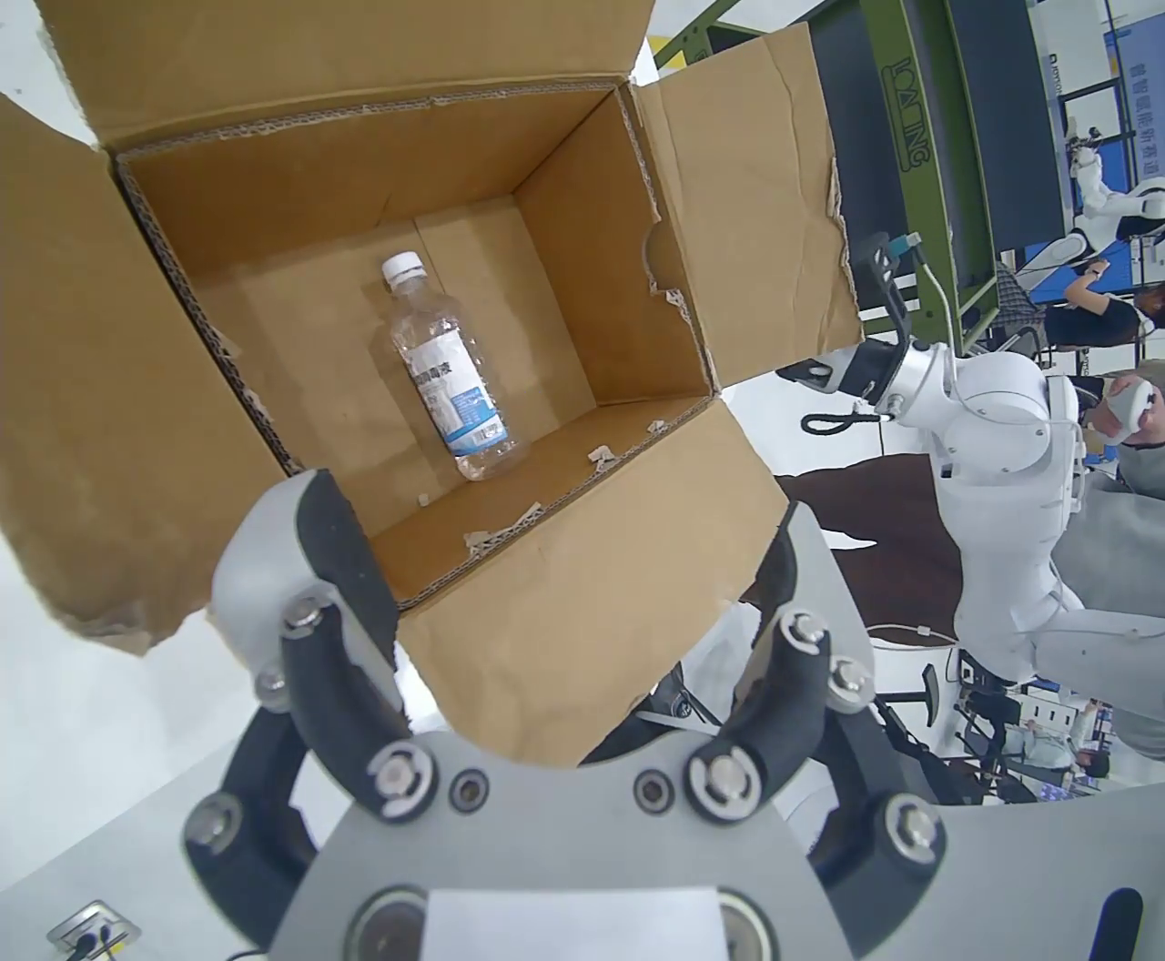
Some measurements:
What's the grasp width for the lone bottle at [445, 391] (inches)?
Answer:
2.3 in
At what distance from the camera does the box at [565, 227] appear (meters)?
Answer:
0.383 m
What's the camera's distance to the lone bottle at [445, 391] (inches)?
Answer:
13.4 in
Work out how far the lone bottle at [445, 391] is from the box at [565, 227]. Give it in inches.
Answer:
7.3 in
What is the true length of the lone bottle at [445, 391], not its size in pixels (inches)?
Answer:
7.2 in
